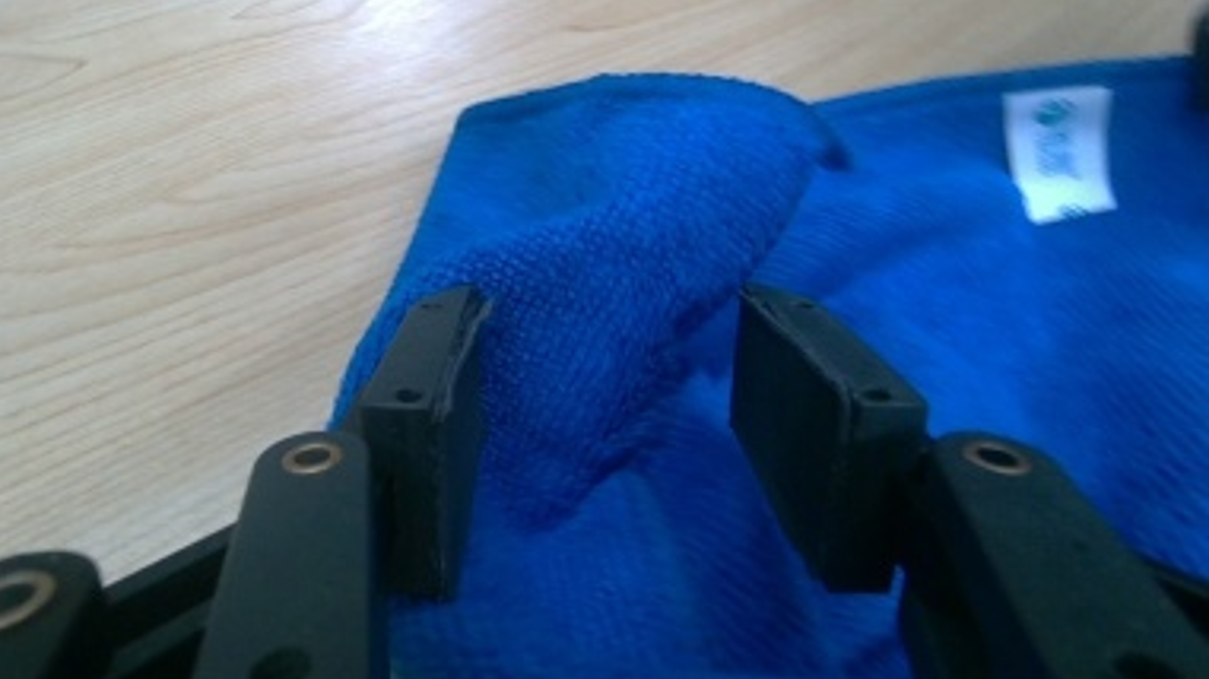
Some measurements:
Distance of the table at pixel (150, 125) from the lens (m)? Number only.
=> 0.16
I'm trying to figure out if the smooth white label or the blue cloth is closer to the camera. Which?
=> blue cloth
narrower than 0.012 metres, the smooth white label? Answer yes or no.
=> No
